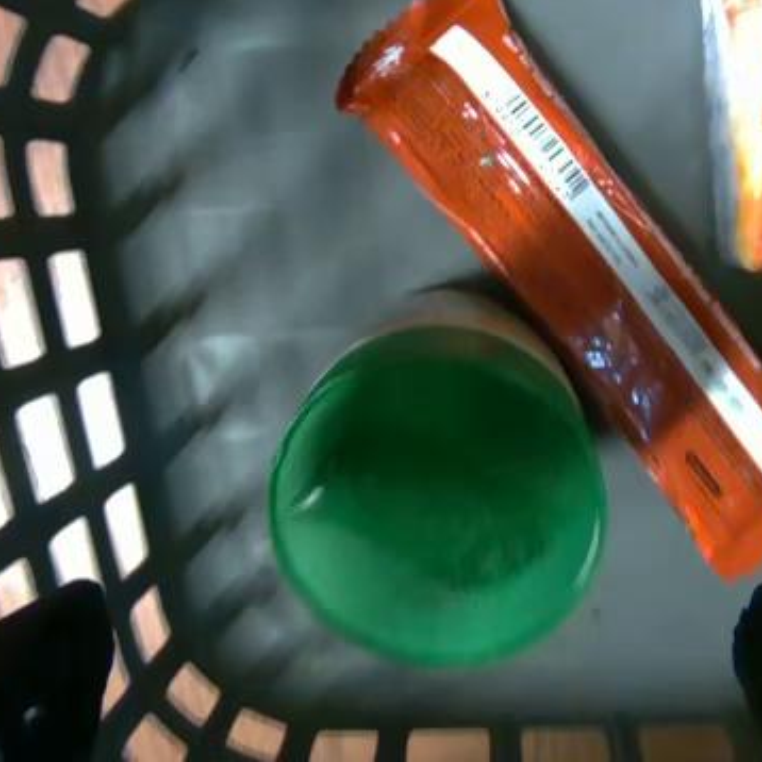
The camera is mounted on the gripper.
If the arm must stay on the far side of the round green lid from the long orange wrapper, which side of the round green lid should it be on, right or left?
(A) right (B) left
B
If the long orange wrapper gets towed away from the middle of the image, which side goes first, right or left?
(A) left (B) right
B
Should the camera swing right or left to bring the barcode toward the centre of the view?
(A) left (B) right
B
